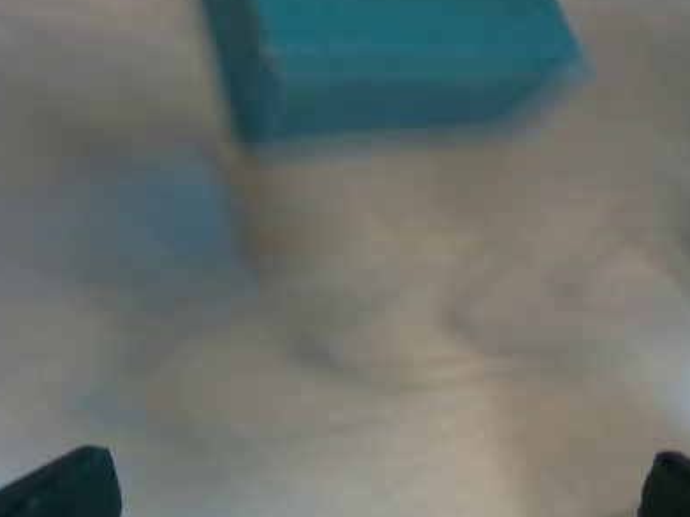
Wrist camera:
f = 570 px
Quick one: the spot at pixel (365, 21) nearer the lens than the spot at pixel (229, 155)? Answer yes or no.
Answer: yes
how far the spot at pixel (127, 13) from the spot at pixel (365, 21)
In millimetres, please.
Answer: approximately 160 mm
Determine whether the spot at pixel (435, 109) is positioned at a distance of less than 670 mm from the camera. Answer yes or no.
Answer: yes
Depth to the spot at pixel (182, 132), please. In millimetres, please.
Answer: approximately 346 mm
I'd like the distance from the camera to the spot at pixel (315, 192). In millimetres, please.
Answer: approximately 360 mm
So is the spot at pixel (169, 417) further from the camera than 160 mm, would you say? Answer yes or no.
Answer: yes
